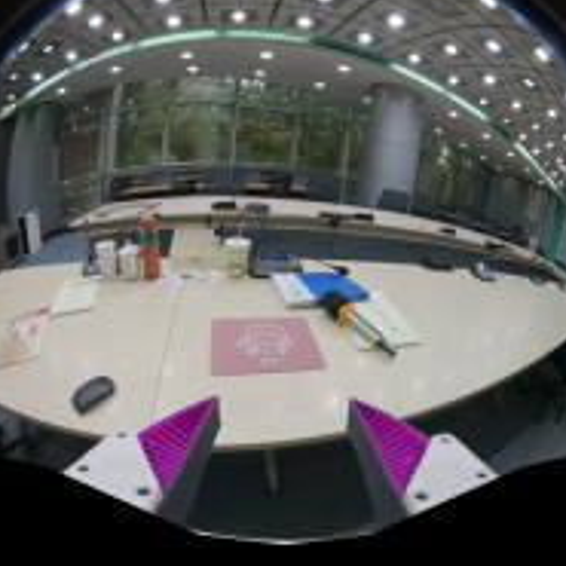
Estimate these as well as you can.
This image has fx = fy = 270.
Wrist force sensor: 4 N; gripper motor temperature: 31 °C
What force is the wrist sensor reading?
4 N

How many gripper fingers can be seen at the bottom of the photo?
There are two gripper fingers.

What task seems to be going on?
Possibly moving the mouse onto the mat

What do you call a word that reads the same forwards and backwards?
It is called a palindrome.

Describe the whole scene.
A gripper is held in front of a long, pale table in a large meeting room with many ceiling lights and tall windows. Various items are spread over the table, including papers, bottles and a cup. More tables and chairs stand further back, and trees show through the glass.

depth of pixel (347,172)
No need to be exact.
5.92 meters

